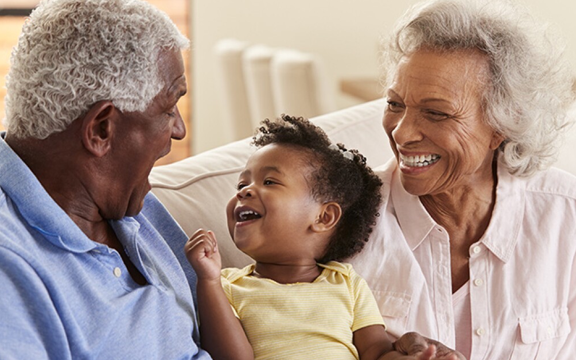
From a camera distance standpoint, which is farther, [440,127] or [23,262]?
[440,127]

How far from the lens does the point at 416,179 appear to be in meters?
1.71

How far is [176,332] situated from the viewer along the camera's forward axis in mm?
1386

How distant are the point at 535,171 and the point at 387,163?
0.32m

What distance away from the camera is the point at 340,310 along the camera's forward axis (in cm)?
158

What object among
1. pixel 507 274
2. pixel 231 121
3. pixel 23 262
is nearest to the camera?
pixel 23 262

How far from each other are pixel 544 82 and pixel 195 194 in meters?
0.77

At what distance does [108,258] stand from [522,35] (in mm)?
967

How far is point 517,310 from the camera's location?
5.70ft

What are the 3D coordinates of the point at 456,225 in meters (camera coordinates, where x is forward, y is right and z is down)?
(1.82, 0.36, 0.10)

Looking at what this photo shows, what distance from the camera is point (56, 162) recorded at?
1.29 metres

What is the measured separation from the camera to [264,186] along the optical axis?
1.64 metres

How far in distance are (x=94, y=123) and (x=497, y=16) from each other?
2.93 ft

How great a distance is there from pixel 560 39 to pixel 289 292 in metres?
0.81

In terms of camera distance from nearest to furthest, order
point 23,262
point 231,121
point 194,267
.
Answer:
point 23,262 → point 194,267 → point 231,121

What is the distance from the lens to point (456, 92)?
170cm

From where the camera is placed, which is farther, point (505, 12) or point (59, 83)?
point (505, 12)

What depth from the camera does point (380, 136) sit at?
2.05 metres

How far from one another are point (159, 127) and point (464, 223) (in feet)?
2.54

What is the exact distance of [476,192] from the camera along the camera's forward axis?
183 centimetres

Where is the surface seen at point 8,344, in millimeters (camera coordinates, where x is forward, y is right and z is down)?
(1096, -359, 212)

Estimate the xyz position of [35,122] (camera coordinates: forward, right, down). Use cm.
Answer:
(126, -37, -8)

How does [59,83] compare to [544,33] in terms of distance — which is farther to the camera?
[544,33]
